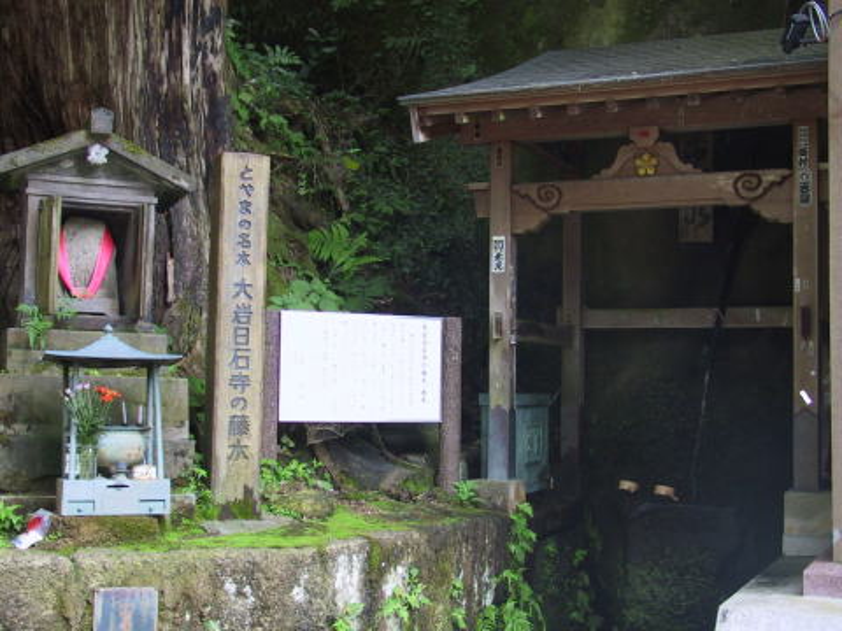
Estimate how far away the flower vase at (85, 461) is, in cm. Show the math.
Edges: (85, 443), (86, 479)
Real size ≈ 22.1 cm
Apparent size = √((86 - 85)² + (479 - 443)²) = 36 px
Focal length ≈ 1050 px
Depth = focal length · real size / apparent size = 1050 · 22.1 / 36 = 644.6 cm
